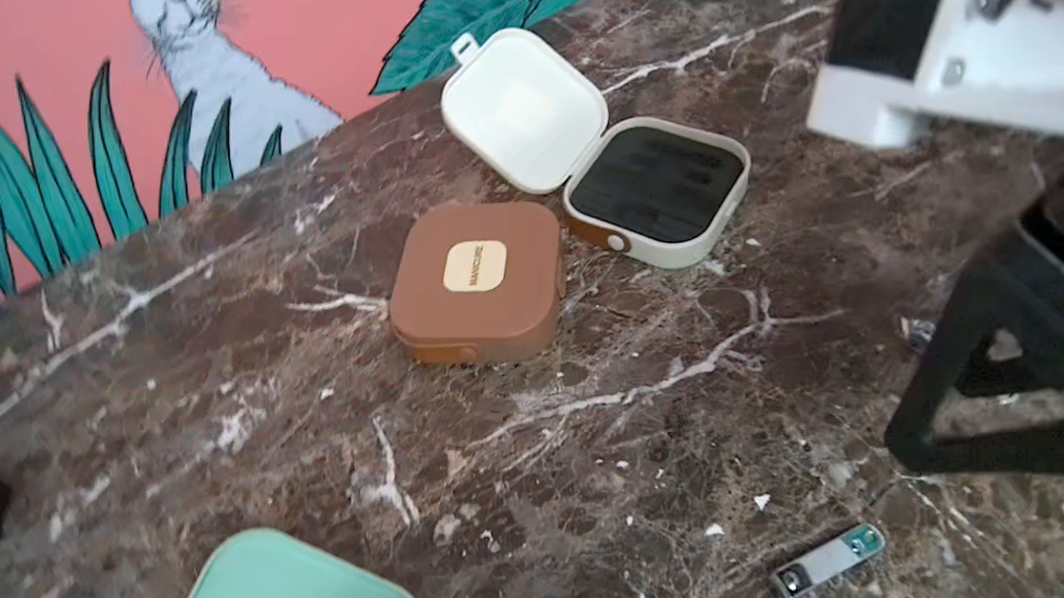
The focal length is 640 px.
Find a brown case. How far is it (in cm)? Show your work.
Pixel: (480, 282)
Edge pixels: (394, 287), (564, 280)
Apparent size = √((564 - 394)² + (287 - 280)²) = 170 px
Actual size ≈ 11.0 cm
Distance from the camera = focal length × actual size / apparent size = 640 × 11.0 / 170 = 41.4 cm
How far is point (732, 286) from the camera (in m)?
0.400
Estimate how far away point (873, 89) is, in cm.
19.7
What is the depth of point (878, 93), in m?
0.197
